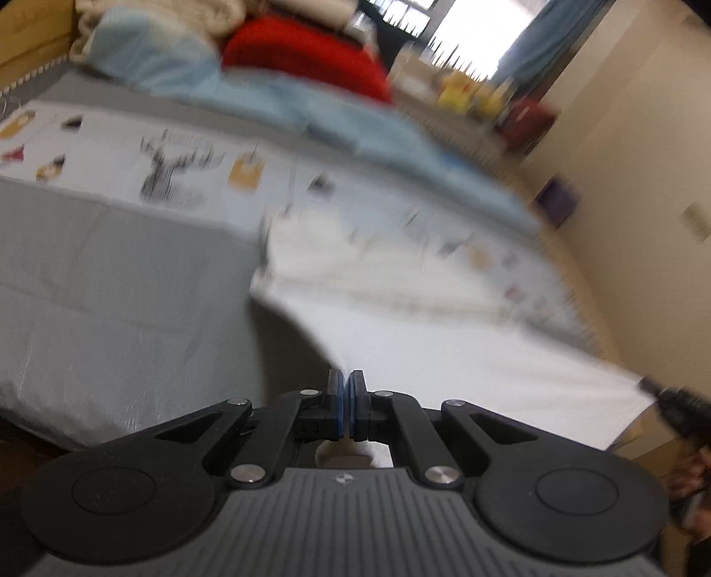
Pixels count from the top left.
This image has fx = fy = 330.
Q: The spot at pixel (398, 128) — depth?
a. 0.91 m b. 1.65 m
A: a
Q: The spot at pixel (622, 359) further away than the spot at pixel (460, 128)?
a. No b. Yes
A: a
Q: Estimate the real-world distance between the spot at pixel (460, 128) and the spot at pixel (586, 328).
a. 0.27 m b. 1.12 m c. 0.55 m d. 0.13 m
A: b
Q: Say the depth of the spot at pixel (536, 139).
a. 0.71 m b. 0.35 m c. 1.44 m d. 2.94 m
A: c
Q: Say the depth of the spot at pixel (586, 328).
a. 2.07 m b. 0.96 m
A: b
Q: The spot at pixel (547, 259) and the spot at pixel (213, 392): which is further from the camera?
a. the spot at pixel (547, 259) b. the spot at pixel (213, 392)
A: a
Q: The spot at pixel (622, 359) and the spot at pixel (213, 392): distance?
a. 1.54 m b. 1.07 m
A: a
